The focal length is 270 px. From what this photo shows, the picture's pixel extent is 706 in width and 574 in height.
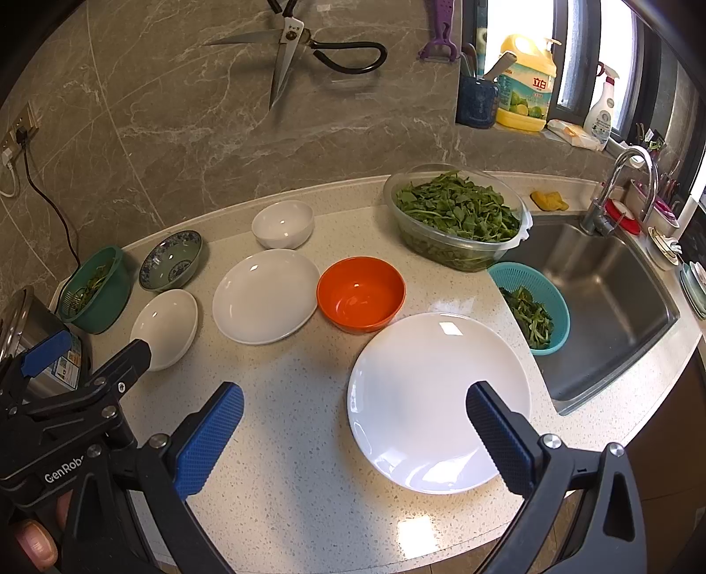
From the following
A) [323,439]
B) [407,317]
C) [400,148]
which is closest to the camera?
[323,439]

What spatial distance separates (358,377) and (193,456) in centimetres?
24.7

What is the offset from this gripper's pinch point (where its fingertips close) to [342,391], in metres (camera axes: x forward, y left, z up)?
(0.187, 0.014, -0.069)

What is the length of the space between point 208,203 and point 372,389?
428mm

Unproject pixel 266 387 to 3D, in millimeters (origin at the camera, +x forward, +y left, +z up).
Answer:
(322, 110, -106)

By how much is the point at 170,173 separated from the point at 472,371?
570mm

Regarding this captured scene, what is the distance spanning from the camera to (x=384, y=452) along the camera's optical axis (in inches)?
10.04

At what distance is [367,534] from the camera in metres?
0.214

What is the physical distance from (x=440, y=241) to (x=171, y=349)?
0.436 meters

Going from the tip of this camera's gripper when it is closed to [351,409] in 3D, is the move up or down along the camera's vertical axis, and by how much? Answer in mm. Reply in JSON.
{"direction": "down", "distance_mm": 76}

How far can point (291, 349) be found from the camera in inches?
13.88

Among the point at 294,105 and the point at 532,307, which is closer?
the point at 294,105

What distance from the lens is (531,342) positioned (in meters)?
0.519

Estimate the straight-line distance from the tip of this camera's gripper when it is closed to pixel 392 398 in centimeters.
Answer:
19.7

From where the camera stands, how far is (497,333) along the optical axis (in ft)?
1.130

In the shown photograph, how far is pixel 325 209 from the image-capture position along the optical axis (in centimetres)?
49.0

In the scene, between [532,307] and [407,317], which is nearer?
[407,317]

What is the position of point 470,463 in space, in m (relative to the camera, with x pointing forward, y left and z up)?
(0.244, -0.131, -0.177)

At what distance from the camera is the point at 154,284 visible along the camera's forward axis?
16.07 inches

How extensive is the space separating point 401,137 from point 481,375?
1.288ft

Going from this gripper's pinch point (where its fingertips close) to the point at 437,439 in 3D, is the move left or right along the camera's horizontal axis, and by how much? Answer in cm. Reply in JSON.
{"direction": "right", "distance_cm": 9.5}

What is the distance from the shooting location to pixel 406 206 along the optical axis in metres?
0.401

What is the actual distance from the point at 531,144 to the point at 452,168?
237 millimetres

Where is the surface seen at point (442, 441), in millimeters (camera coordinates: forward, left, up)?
(271, -103, -158)

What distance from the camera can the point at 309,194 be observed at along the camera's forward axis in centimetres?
45.1

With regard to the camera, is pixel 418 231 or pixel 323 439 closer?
pixel 323 439

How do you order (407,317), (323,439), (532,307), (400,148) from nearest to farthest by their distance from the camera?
(323,439) → (407,317) → (400,148) → (532,307)
